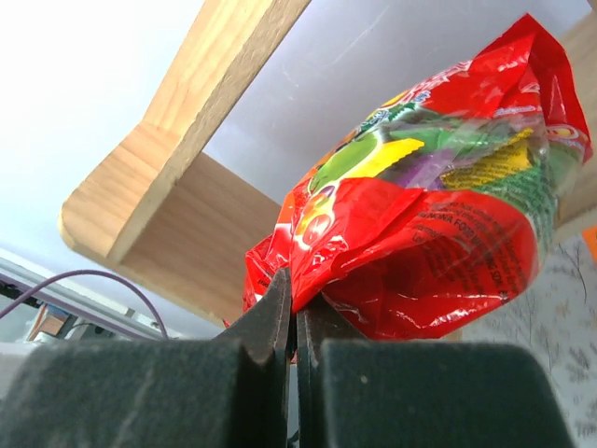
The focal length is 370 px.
Estimate the distance from the camera to pixel (290,120).
a) 10.0cm
b) 54.4cm
c) 17.6cm
d) 30.9cm
b) 54.4cm
Estimate the camera's range to pixel (306,57).
a) 105.8cm
b) 49.1cm
b) 49.1cm
What distance separates pixel (544,308) from the camera?
a) 81.4cm
b) 22.1cm
c) 42.4cm
c) 42.4cm
What's the depth of pixel (245,17) in this frame?
a) 20.2cm
b) 36.8cm
c) 121.9cm
d) 67.0cm
b) 36.8cm
is pixel (437,94) more distant from the lens than pixel (33,73)
a) Yes
b) No
b) No
How far does the camera sit from pixel (266,123)?
a) 54.9cm
b) 116.8cm
a) 54.9cm
Find the real distance, not the image one, between pixel (544,308) and pixel (33,73).
a) 35.7cm
b) 156.9cm
c) 17.0cm
d) 74.8cm
d) 74.8cm
